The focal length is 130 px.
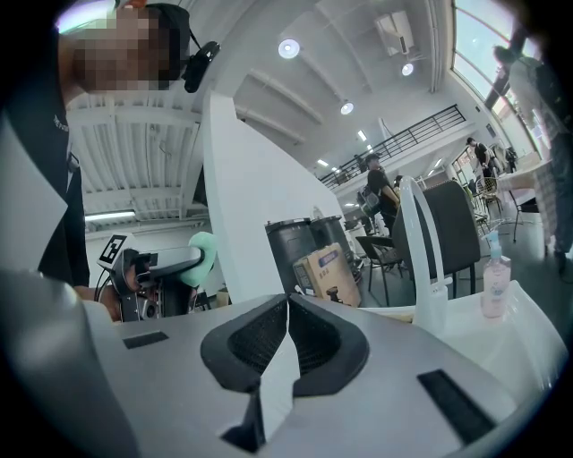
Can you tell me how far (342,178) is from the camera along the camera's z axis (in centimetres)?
565.3

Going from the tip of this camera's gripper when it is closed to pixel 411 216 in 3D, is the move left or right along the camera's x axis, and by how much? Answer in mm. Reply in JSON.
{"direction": "right", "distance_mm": 133}

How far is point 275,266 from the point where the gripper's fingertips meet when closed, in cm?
67.5

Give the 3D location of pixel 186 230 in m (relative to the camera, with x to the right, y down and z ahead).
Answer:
(-2.999, 0.059, 3.482)

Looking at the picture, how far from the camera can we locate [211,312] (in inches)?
2.81

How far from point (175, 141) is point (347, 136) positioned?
19.120 ft

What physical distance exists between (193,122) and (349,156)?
6043mm

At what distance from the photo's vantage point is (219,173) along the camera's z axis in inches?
27.01

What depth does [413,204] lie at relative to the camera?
111mm

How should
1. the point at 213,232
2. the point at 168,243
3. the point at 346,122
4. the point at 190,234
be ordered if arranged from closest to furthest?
the point at 213,232, the point at 168,243, the point at 190,234, the point at 346,122

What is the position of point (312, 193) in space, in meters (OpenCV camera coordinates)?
(0.588, -0.843, 3.201)

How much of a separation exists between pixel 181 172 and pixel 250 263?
98.10 inches

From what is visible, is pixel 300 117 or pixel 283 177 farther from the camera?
pixel 300 117

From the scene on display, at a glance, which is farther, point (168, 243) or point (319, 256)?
point (168, 243)

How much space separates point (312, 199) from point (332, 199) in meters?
1.211

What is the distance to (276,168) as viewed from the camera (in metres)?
2.533

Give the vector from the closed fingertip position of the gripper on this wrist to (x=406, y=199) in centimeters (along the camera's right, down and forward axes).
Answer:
(13.8, -8.6, 1.4)

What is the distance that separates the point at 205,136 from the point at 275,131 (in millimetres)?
5258

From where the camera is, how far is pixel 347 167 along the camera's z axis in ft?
17.329

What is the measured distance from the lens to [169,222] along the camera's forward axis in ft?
10.178

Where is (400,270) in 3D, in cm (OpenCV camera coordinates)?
(136.2, 51.1, 132.0)

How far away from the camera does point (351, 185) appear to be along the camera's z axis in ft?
17.040

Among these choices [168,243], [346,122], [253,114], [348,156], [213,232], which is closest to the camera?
[213,232]

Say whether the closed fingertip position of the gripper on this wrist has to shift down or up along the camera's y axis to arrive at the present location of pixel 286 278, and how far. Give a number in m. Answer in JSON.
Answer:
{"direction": "down", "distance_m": 0.341}

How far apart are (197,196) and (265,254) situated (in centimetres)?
266.7

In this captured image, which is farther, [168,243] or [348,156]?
[348,156]

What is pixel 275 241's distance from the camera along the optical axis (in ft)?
3.656
